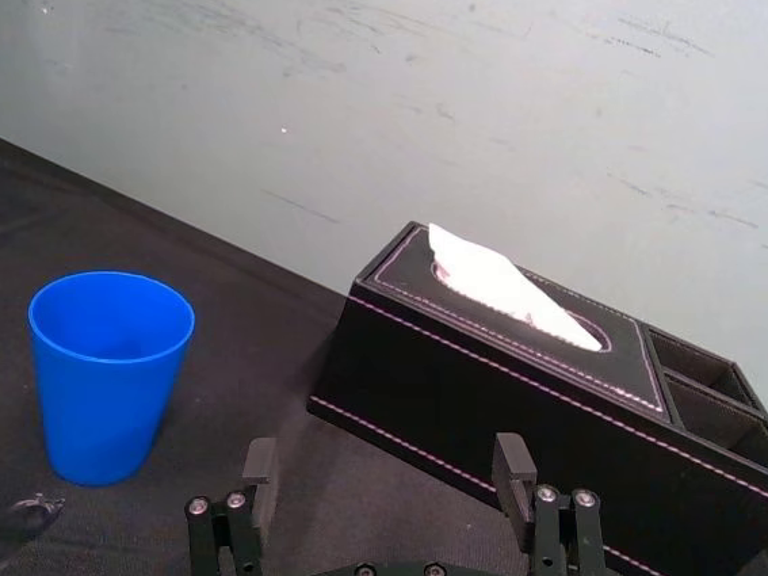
Prompt: Length of the blue cup at (110,370) in inches? Format: JSON
Response: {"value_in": 3.7}

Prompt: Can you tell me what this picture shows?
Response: A blue cup and a black tissue box with side compartments sit on a dark surface in front of a pale, scuffed wall, with gripper fingers at the bottom edge.

Prompt: How wide do my fingers need to spread to hold the blue cup at (110,370) in inches? Format: JSON
Response: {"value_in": 2.2}

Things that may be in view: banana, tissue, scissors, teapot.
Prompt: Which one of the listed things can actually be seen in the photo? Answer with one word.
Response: Tissue

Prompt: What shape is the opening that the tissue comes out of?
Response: A long oval

